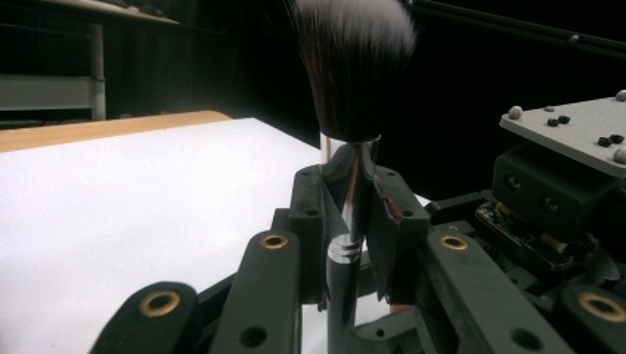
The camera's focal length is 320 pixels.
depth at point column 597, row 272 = 14.5 cm
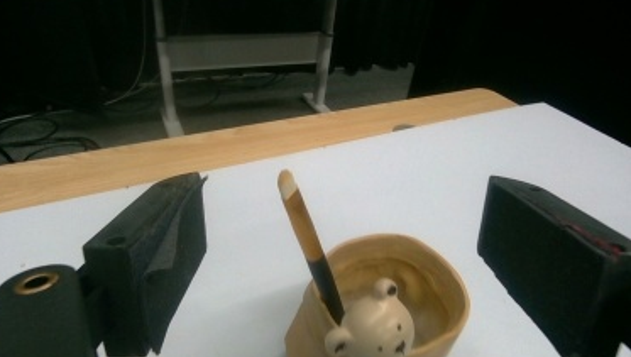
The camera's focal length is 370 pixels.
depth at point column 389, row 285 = 14.1 cm
